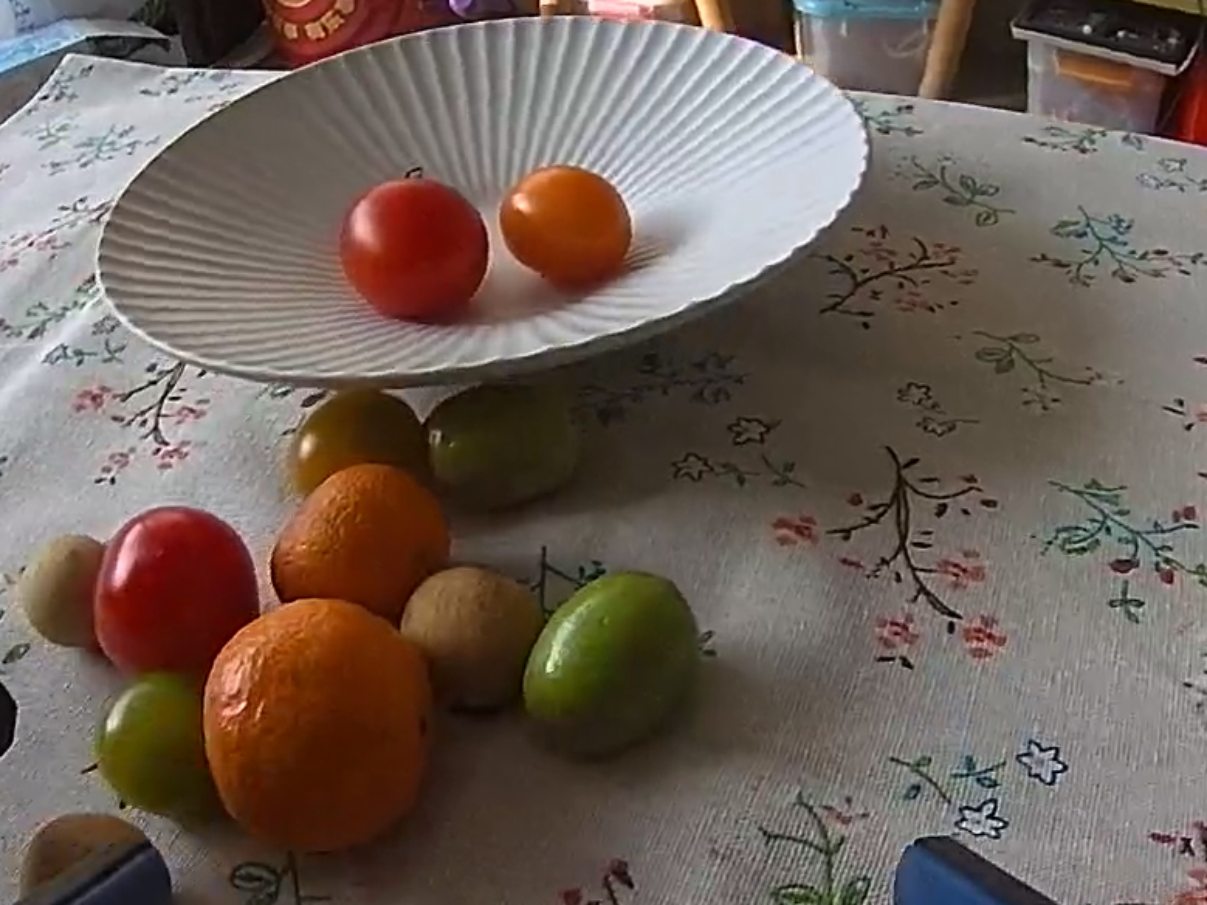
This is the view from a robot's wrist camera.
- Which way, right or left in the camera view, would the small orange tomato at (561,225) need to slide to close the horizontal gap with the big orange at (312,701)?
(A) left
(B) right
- (A)
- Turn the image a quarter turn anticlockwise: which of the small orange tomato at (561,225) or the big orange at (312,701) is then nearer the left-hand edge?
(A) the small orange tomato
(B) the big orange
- (A)
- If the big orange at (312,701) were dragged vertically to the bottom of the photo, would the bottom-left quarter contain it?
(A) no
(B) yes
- (B)
